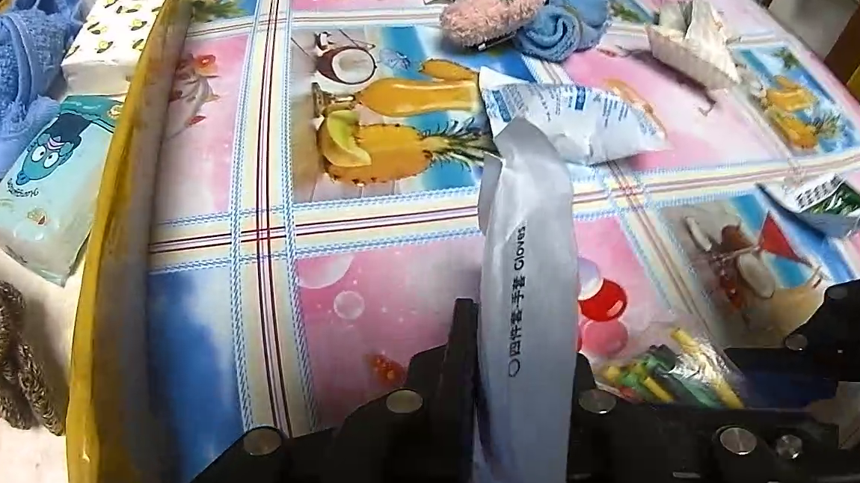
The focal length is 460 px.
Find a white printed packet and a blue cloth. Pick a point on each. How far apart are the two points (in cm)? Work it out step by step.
White printed packet: pixel (589, 125), depth ≈ 19.2 cm
Blue cloth: pixel (573, 21), depth ≈ 23.5 cm
Offset across the image ≈ 6.6 cm
Depth offset = 23.5 - 19.2 = 4.3 cm
Total distance = √(offset across the image² + depth offset²) = √(6.6² + 4.3²) = 7.9 cm
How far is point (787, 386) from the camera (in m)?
0.103
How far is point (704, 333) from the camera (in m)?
0.159
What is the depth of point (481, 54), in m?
0.240
